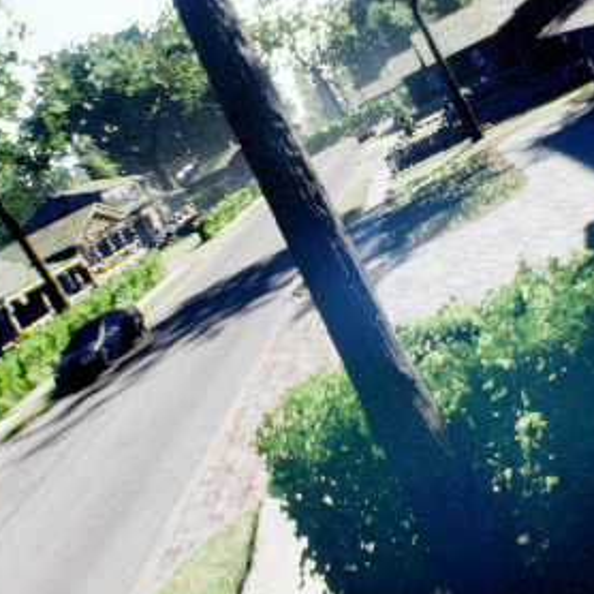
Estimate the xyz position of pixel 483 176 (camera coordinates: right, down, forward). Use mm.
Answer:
(6946, -4505, 24223)

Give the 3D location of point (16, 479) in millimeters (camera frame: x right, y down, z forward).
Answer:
(-6842, 4273, 19264)

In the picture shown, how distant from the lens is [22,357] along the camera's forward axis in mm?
29919

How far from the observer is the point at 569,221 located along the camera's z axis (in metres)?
14.9

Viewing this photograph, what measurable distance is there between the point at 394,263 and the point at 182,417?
697cm

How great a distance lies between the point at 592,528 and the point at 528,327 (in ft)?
7.02

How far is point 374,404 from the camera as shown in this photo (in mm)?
6109

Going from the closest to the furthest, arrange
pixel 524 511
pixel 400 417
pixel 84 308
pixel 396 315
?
pixel 400 417, pixel 524 511, pixel 396 315, pixel 84 308

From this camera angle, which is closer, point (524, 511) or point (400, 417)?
point (400, 417)

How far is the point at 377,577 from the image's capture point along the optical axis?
281 inches

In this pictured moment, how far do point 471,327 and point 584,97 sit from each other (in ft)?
86.5

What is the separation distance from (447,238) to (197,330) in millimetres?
10012

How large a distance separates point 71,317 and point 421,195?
17.4 meters

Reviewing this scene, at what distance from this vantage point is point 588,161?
61.3ft

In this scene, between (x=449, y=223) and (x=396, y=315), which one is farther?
(x=449, y=223)

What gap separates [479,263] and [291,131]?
35.0ft

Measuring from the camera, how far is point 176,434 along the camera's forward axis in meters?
15.8

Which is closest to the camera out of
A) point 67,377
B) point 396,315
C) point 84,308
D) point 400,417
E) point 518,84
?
point 400,417

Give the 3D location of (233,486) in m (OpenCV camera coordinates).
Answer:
(-0.91, 2.87, 11.89)

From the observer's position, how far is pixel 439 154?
35.2m

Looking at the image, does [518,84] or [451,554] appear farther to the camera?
[518,84]

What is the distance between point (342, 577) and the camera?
7024 mm

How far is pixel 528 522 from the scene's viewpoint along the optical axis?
6808 millimetres
